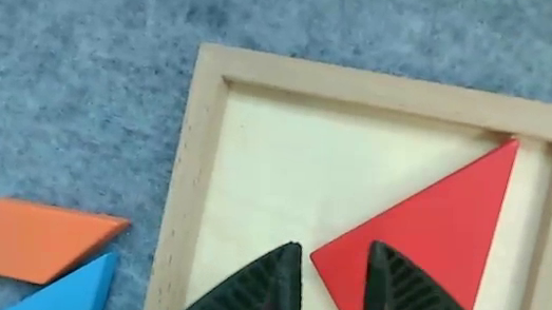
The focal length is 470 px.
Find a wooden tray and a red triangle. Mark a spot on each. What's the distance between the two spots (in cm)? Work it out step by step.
Wooden tray: pixel (405, 97), depth ≈ 13.9 cm
Red triangle: pixel (437, 232), depth ≈ 13.7 cm
Offset in the image plane ≈ 4.0 cm
Depth offset = 13.9 − 13.7 = 0.2 cm
Distance = √(offset in the image plane² + depth offset²) = √(4.0² + 0.2²) = 4.0 cm
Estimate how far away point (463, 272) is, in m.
0.135
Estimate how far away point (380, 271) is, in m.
0.109
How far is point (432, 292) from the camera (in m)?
0.102
